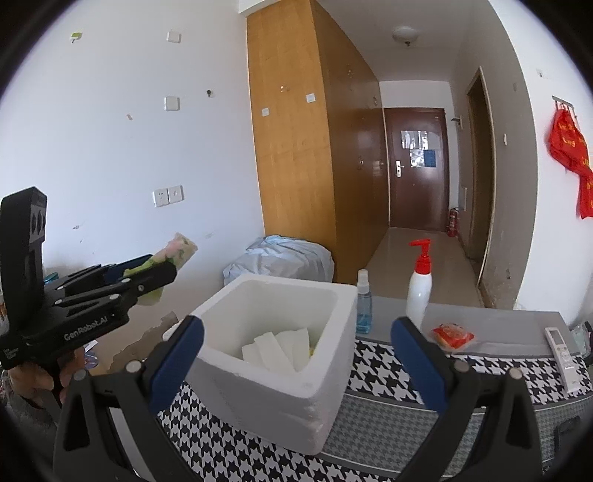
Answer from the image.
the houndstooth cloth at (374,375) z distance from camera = 315 mm
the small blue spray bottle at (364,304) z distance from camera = 403 mm
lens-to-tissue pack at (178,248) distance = 174 mm
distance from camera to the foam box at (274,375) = 162 mm
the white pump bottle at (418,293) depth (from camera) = 311 mm
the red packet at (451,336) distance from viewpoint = 326 mm
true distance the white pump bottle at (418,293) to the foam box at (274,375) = 257 mm
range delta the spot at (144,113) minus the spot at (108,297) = 684 mm
